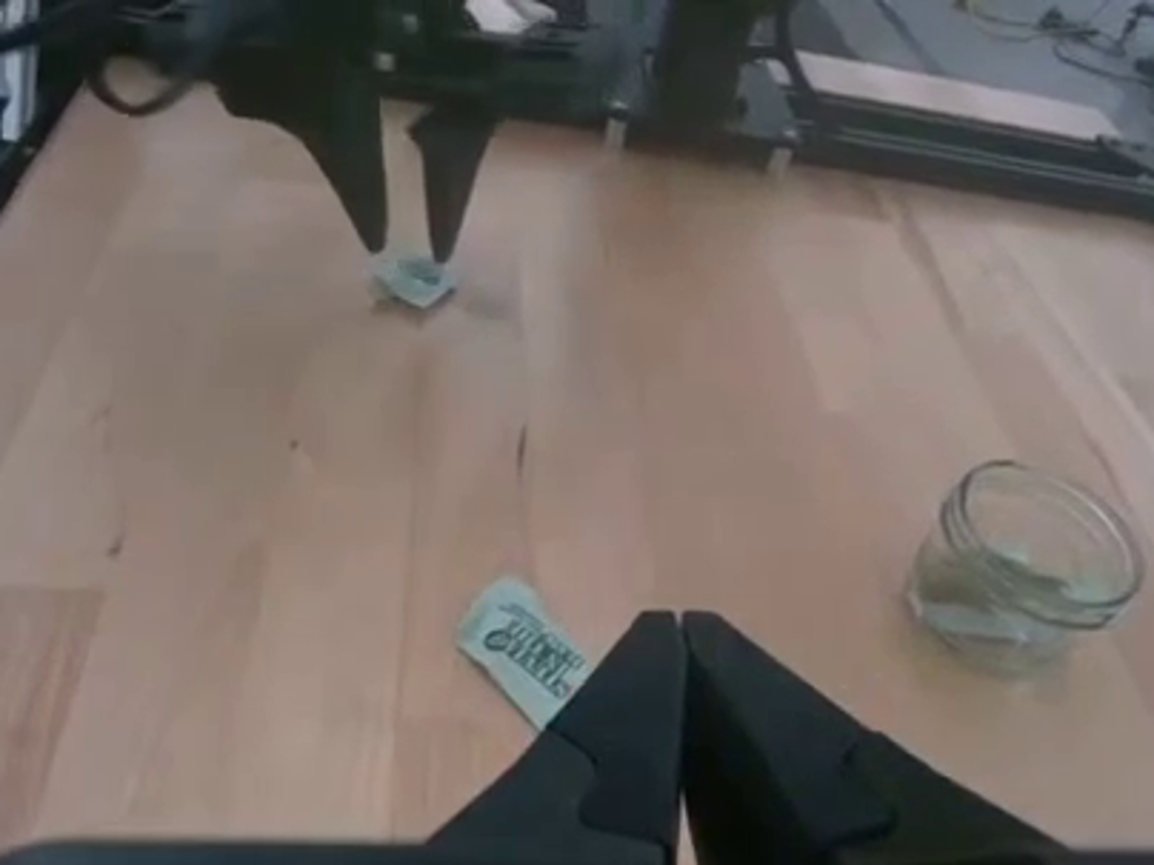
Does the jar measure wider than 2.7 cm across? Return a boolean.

true

